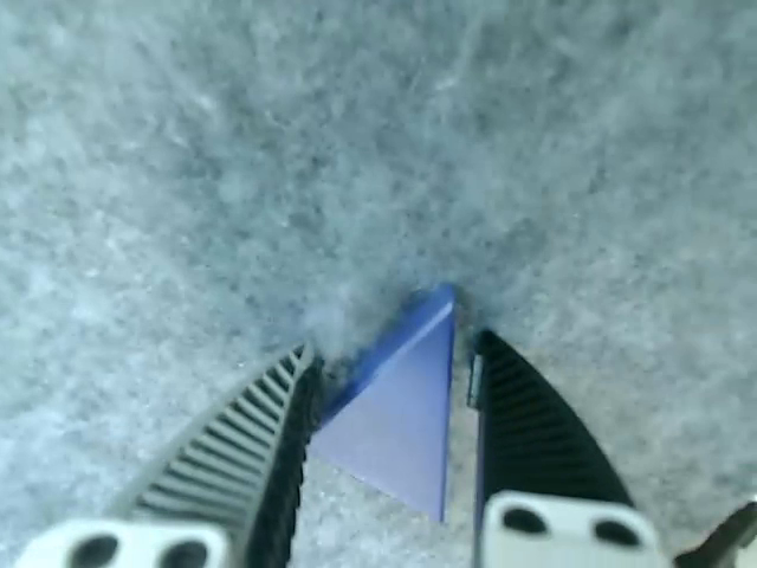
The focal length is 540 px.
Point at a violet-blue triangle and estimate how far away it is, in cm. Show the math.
Location: (403, 414)
Endpoints: (339, 395), (451, 403)
Size in pixels = √((451 - 339)² + (403 - 395)²) = 112 px
Real size ≈ 2.3 cm
Depth = focal length · real size / size in pixels = 540 · 2.3 / 112 = 11.1 cm
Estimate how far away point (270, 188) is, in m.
0.088
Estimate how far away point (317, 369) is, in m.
0.108
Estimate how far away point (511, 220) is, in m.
0.096
